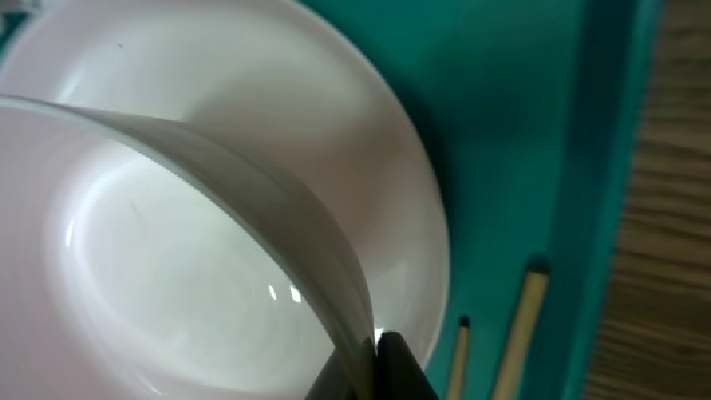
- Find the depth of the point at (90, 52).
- 0.160 metres
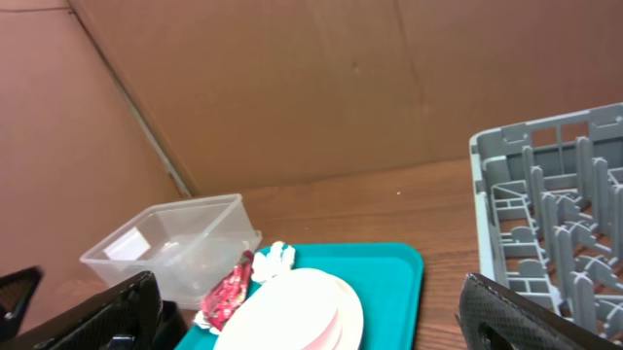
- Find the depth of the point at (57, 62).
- 0.859 metres
